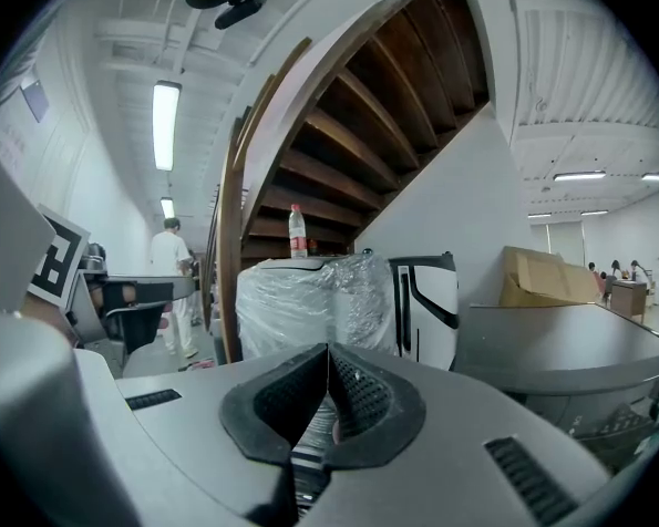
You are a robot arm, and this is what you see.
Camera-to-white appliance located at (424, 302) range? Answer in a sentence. The distance between the camera and the white appliance located at (424, 302) comes out to 97.8 cm.
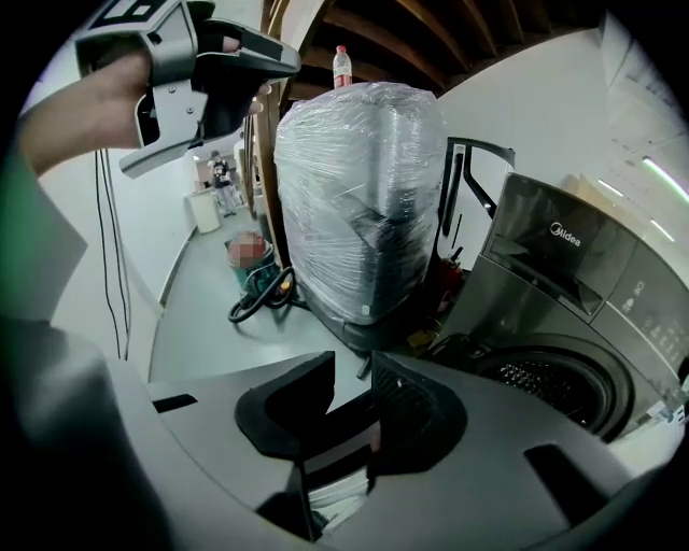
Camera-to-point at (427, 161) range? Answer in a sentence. The distance between the camera and the point at (427, 161) comes out to 41.2 cm.
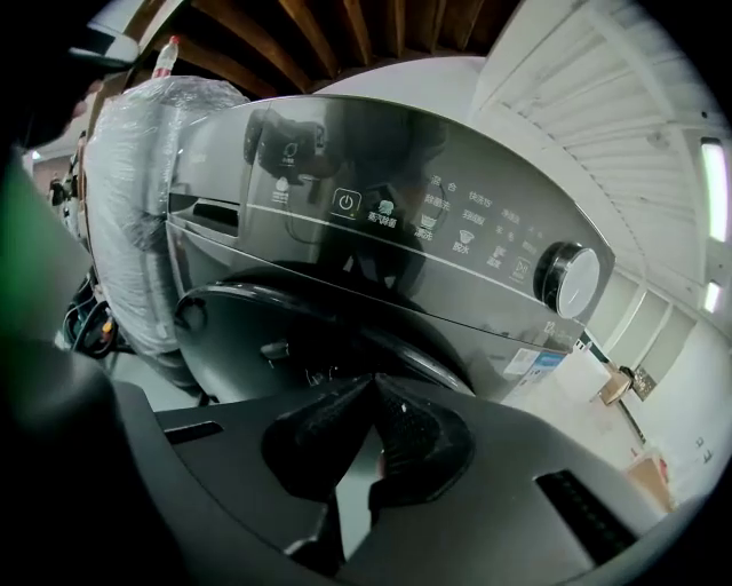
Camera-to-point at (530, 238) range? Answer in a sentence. The distance between the camera and the point at (530, 238) comes out to 9.6 cm.
